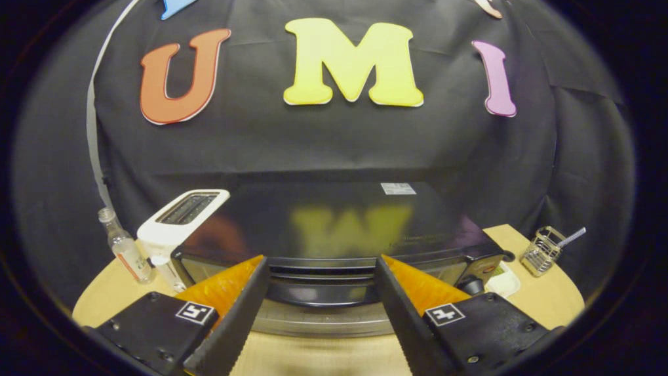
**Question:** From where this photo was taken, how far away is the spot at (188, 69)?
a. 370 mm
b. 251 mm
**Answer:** a

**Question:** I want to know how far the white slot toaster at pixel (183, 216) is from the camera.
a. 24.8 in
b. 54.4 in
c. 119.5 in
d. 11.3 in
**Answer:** d

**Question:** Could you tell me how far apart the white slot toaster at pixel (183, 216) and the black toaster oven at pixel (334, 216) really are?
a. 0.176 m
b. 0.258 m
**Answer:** b

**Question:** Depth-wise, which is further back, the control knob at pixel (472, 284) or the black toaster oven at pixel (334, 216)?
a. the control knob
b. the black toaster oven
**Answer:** b

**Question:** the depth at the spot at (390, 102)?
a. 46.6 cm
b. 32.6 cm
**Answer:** a

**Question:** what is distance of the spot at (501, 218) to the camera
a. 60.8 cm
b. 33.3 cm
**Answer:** a

